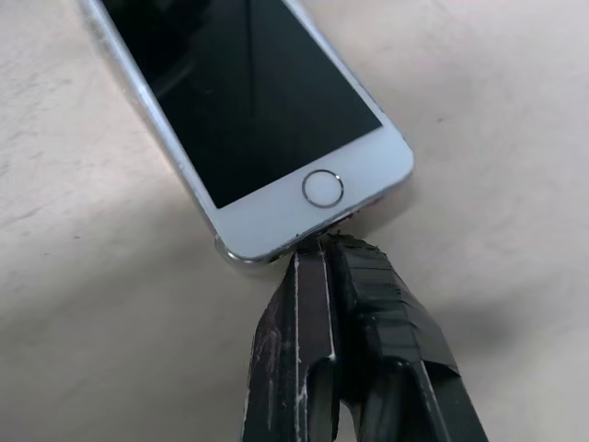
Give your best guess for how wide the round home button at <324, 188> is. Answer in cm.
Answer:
about 1.1 cm
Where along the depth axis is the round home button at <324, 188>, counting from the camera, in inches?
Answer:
about 3.7 in
